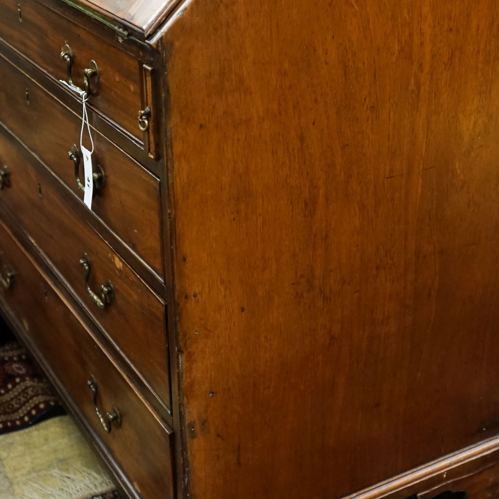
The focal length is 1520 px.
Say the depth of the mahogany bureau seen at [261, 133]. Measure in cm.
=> 168 centimetres
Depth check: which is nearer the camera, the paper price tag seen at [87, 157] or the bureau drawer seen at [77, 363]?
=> the paper price tag
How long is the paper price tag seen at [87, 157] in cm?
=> 14 centimetres
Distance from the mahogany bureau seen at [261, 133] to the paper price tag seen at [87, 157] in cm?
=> 25 centimetres
